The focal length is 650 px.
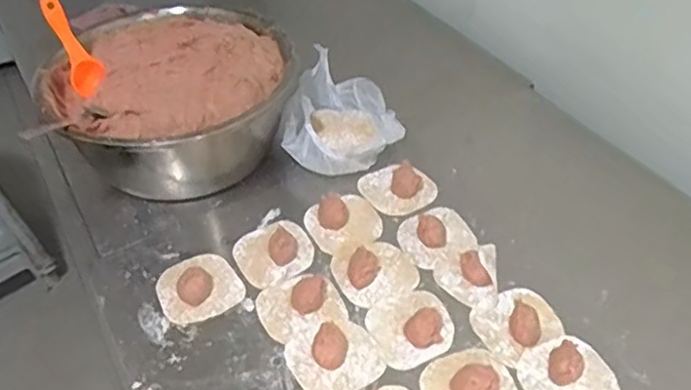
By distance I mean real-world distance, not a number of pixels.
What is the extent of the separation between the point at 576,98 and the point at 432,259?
364mm

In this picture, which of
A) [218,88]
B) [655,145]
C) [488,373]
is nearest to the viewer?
[488,373]

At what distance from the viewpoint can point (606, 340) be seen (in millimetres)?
595

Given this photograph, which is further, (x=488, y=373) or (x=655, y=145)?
(x=655, y=145)

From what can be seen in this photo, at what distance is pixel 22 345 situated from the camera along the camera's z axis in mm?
1540

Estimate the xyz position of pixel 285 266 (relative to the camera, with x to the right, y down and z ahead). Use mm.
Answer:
(-61, 72, 660)

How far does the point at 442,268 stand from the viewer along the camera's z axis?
2.161 ft

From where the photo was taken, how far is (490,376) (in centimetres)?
55.1

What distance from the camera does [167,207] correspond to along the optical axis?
73.2cm

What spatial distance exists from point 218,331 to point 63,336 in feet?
3.637

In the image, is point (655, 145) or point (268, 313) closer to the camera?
point (268, 313)

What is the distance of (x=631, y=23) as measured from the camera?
83.6 centimetres

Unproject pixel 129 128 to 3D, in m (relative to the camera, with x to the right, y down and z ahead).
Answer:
(-0.236, -0.073, 0.715)

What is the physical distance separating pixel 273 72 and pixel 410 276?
0.948 ft

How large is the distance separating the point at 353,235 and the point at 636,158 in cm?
40.9

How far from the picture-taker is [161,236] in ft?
2.287

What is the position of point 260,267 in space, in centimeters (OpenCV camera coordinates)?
(-8.6, 7.3, 65.8)

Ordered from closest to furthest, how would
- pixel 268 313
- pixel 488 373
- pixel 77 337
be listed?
pixel 488 373
pixel 268 313
pixel 77 337

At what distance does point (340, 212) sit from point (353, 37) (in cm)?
41.1

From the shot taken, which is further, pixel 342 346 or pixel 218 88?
pixel 218 88

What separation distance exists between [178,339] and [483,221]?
33.8 cm

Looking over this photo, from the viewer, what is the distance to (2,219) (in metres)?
1.560

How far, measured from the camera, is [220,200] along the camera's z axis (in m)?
0.742
